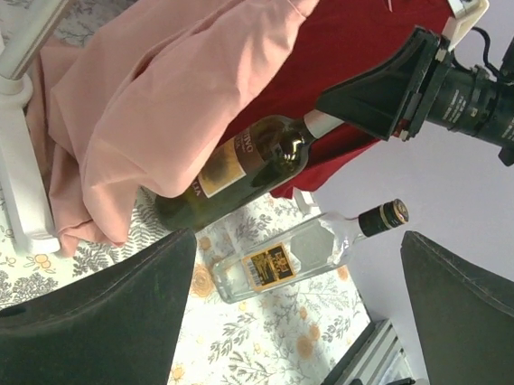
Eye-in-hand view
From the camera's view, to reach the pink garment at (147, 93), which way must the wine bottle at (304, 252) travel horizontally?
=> left
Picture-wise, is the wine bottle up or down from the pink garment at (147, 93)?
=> down
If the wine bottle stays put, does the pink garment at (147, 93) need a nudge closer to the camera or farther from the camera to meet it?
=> farther
